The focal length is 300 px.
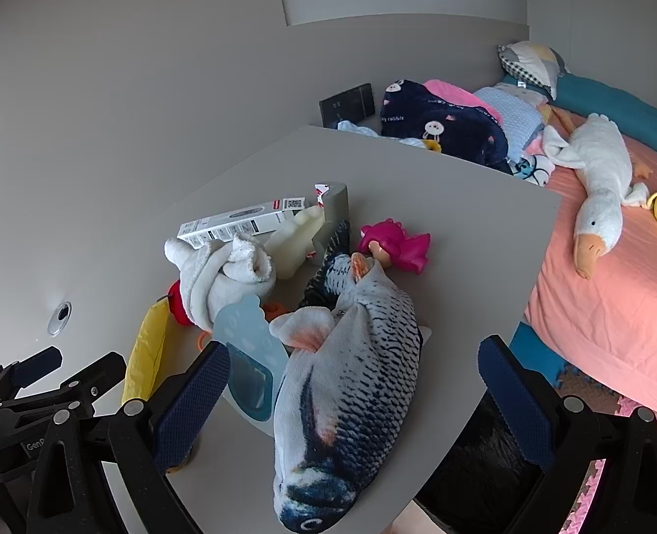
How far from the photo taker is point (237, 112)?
46.0 cm

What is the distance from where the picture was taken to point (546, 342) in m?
0.772

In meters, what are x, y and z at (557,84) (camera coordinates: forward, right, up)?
(1.105, 1.284, 1.038)

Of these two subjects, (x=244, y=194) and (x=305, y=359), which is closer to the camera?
(x=305, y=359)

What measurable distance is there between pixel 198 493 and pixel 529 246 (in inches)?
14.95

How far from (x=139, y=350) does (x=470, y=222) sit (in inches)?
14.08

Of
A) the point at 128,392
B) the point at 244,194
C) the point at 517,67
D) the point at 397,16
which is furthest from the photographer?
the point at 517,67

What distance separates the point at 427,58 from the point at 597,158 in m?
0.644

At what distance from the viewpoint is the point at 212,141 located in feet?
1.490

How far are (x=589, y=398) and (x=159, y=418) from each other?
1183 mm

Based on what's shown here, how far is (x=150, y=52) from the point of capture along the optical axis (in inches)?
11.71

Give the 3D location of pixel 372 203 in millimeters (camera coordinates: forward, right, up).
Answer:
(355, 52, 76)

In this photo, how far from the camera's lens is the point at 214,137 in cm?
45.4

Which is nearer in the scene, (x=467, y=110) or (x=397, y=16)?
(x=467, y=110)

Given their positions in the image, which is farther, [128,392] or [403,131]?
[403,131]

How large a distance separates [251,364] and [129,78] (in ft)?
1.383

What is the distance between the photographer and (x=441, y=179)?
0.366m

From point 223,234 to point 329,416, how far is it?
0.873 ft

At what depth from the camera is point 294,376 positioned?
0.148 metres

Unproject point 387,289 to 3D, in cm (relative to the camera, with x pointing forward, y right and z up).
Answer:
(19.2, 3.8, -1.5)

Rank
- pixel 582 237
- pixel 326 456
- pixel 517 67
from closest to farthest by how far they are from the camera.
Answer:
pixel 326 456 < pixel 582 237 < pixel 517 67

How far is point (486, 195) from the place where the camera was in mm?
328

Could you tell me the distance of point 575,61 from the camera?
1441 mm
